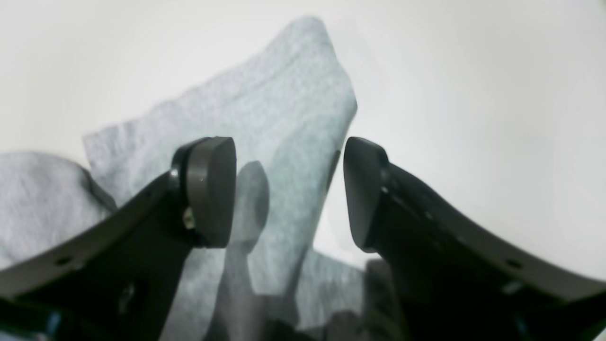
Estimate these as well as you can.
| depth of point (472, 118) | 0.133 metres |
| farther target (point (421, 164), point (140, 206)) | point (421, 164) |
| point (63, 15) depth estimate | 0.192 metres |
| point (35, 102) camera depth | 0.179 metres |
